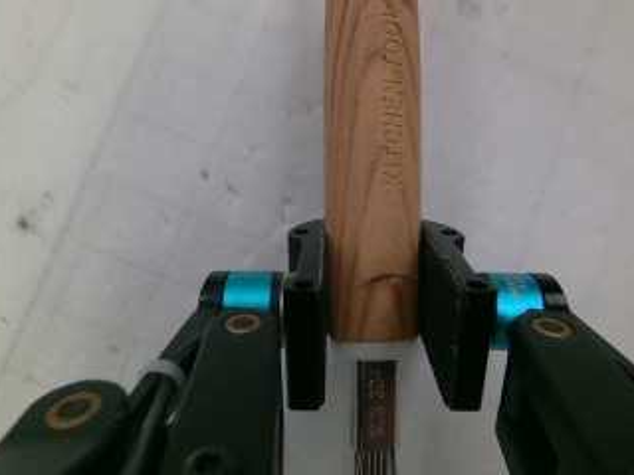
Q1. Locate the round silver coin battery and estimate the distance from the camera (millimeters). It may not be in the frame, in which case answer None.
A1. None

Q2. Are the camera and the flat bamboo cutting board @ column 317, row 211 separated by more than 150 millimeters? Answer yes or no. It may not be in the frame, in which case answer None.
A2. None

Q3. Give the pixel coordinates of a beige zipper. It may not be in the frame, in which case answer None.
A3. None

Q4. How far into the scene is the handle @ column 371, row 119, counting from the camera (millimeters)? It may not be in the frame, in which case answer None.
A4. 80

